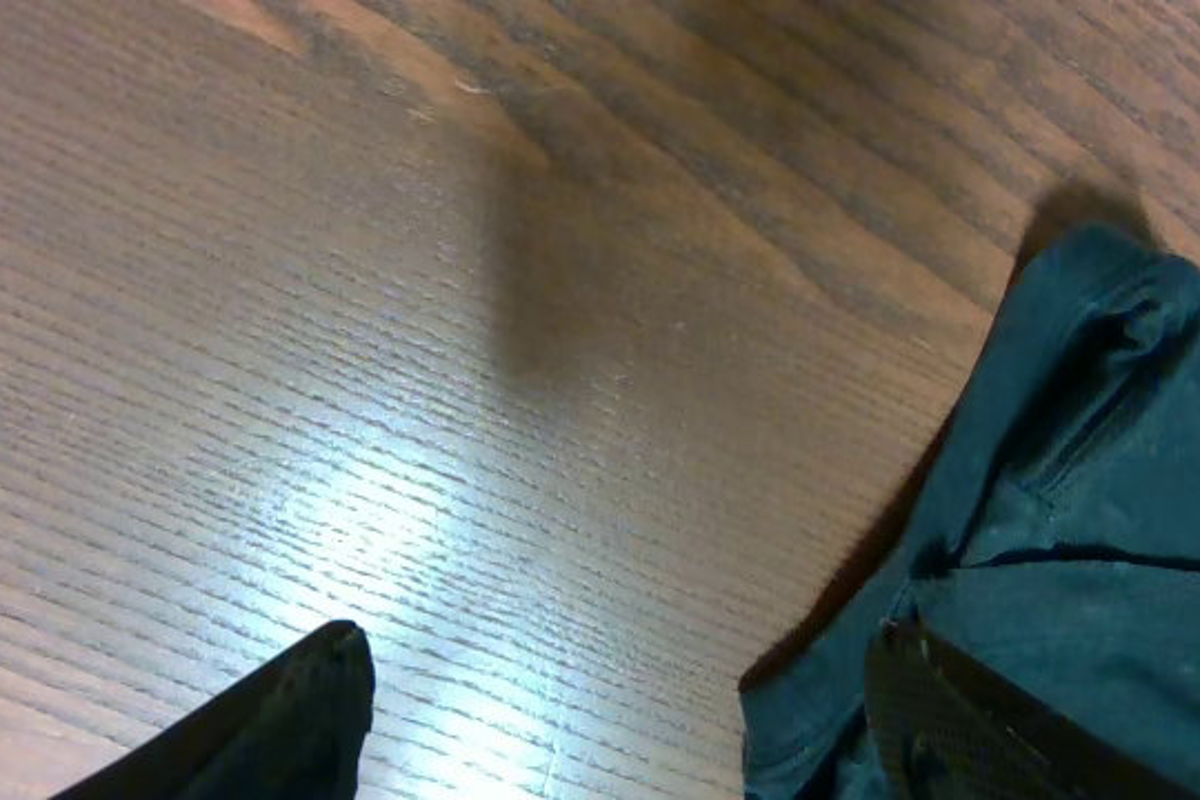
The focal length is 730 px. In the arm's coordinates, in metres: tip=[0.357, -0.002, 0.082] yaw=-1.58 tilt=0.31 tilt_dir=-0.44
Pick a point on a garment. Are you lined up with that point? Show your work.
Garment: pixel (1107, 558)
Going straight down, the gripper lands at: (568, 471)
Error right in the image ≈ 0.155 m
Error up in the image ≈ -0.030 m
Image right, in the arm's axes = (cos(yaw), sin(yaw)) = (cos(-1.58), sin(-1.58)) = (-0.009, -1.000)
Image up, in the arm's axes = (-sin(yaw), cos(yaw)) = (1.000, -0.009)
Move = error right × image right + error up × image up = 0.155 × (-0.009, -1.000) + (-0.030) × (1.000, -0.009) = (-0.031, -0.155) m
New position = tip + move = (0.357, -0.002) + (-0.031, -0.155) = (0.326, -0.157) m
Length of the move = √((-0.031)² + (-0.155)²) = 0.158 m
Lined up (within 0.02 m)? 0.158 ≥ 0.02, so no
